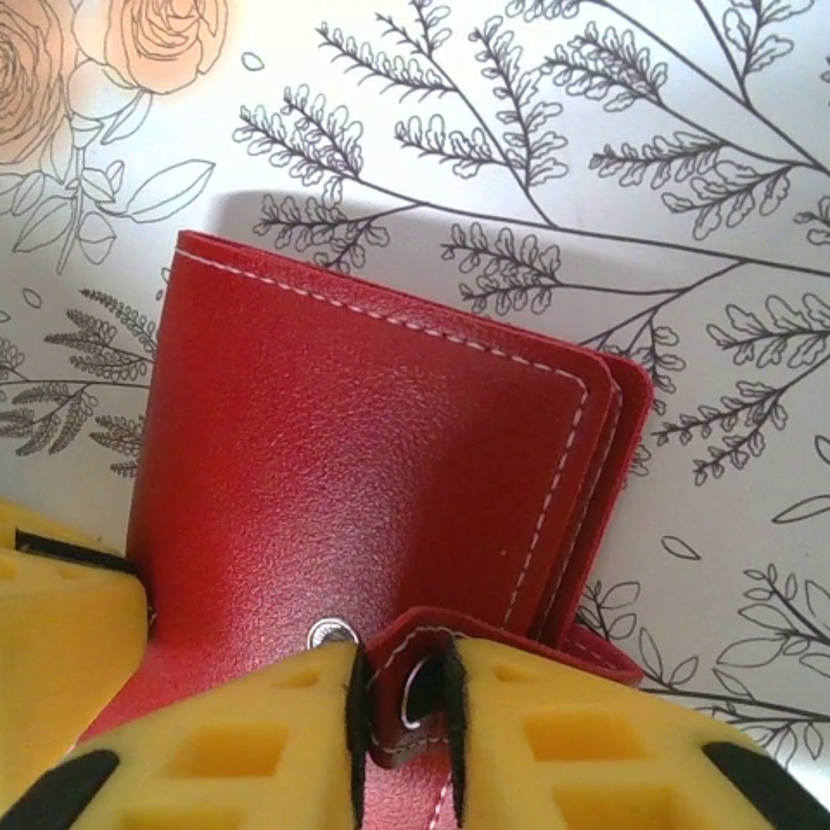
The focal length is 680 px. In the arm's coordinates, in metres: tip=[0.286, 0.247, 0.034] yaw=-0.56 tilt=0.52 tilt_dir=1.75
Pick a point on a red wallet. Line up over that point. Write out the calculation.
Red wallet: pixel (389, 466)
Spot straight below the gripper: (406, 671)
Error right in the image: about -0.003 m
Error up in the image: about 0.028 m
Image right, in the arm's axes = (cos(yaw), sin(yaw)) = (cos(-0.56), sin(-0.56)) = (0.847, -0.531)
Image up, in the arm's axes = (-sin(yaw), cos(yaw)) = (0.531, 0.847)
Move = error right * image right + error up * image up = -0.003 * (0.847, -0.531) + 0.028 * (0.531, 0.847) = (0.012, 0.025) m
Goal = tip + move = (0.286, 0.247) + (0.012, 0.025) = (0.298, 0.272) m
Length of the move = sqrt(0.012^2 + 0.025^2) = 0.028 m
Lined up to begin with (within 0.02 m)? 0.028 >= 0.02, so no
